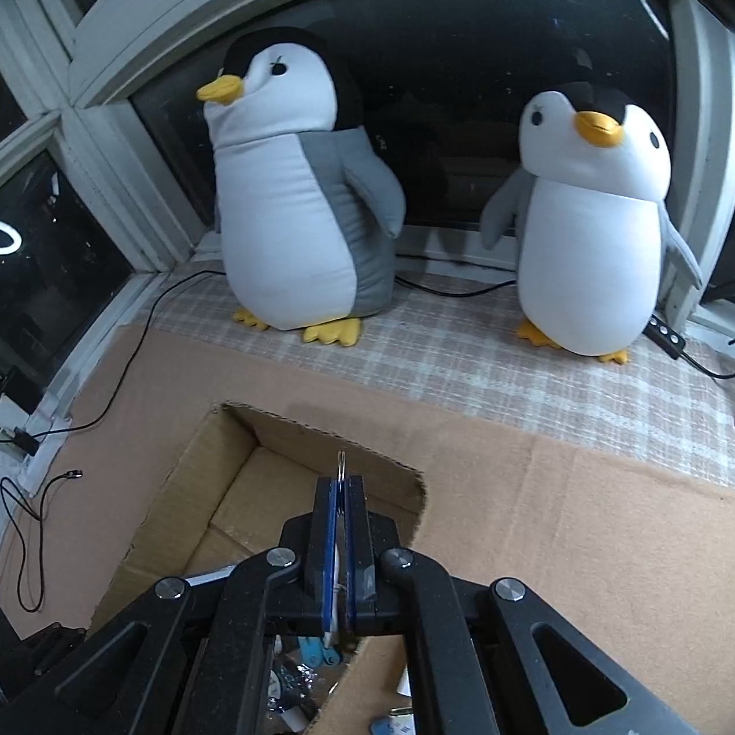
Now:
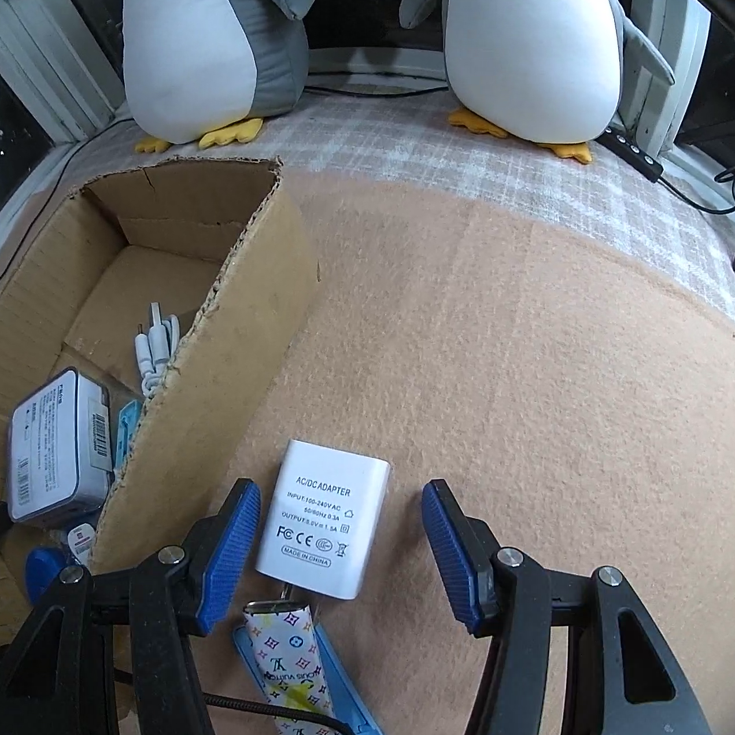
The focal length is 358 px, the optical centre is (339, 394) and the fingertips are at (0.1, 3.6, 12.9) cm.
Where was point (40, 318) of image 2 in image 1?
[190, 505]
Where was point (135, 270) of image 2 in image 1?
[273, 475]
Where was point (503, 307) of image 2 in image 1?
[549, 526]
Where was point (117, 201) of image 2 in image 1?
[258, 422]
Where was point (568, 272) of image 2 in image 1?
[595, 490]
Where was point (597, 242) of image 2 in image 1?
[621, 455]
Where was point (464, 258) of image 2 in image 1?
[526, 490]
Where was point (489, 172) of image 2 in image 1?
[547, 396]
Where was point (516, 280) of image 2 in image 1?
[559, 503]
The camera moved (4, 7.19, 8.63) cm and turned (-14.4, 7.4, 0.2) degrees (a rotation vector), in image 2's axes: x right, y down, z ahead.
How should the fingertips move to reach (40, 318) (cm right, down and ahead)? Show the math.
Match in image 1: (190, 505)
Lens distortion: too large to triangulate
Depth ≈ 16.1 cm
Right of the camera ≈ -18.7 cm
Down from the camera ≈ -4.7 cm
From the fingertips = (right, down, depth) - fingertips = (-18.7, -4.7, 16.1) - (0.1, 3.6, 12.9) = (-18.8, -8.3, 3.2) cm
Is that point where the fingertips would close? no
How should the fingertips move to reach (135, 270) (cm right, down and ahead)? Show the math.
Match in image 1: (273, 475)
Lens distortion: too large to triangulate
Depth ≈ 18.4 cm
Right of the camera ≈ -12.5 cm
Down from the camera ≈ -7.6 cm
From the fingertips = (right, down, depth) - fingertips = (-12.5, -7.6, 18.4) - (0.1, 3.6, 12.9) = (-12.6, -11.2, 5.5) cm
Is that point where the fingertips would close? no
